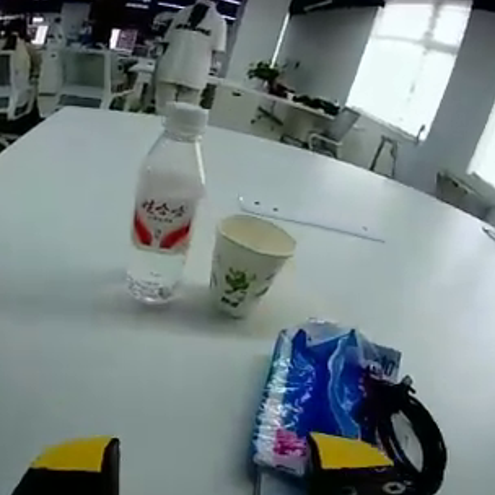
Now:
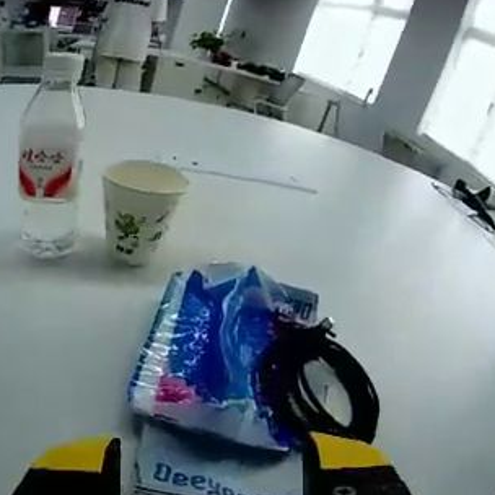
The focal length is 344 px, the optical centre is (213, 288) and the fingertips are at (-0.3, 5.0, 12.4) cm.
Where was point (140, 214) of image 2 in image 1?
[251, 271]
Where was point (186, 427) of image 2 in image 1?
[300, 476]
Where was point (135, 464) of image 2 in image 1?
out of view
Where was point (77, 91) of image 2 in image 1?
[198, 144]
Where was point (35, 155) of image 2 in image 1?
[156, 207]
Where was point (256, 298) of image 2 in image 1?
[352, 356]
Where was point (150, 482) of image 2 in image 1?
out of view
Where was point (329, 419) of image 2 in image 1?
[410, 466]
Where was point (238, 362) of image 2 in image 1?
[347, 419]
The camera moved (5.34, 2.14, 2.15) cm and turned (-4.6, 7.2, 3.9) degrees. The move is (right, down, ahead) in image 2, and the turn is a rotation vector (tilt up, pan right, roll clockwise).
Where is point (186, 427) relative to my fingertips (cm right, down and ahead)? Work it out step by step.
In image 1: (300, 476)
Lens distortion: too large to triangulate
Estimated depth ≈ 18.2 cm
Right of the camera ≈ -1.5 cm
Down from the camera ≈ 7.8 cm
Offset = (right, down, depth) - fingertips = (-1.5, 7.8, 18.2) - (-0.3, 5.0, 12.4) = (-1.2, 2.8, 5.8) cm
Between the fingers? no
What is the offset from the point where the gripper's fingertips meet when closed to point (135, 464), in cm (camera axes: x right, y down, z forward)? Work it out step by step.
In image 1: out of view, so can't triangulate
Estimated depth ≈ 16.6 cm
Right of the camera ≈ -4.2 cm
Down from the camera ≈ 9.6 cm
Offset = (right, down, depth) - fingertips = (-4.2, 9.6, 16.6) - (-0.3, 5.0, 12.4) = (-3.9, 4.6, 4.2) cm
Between the fingers? no
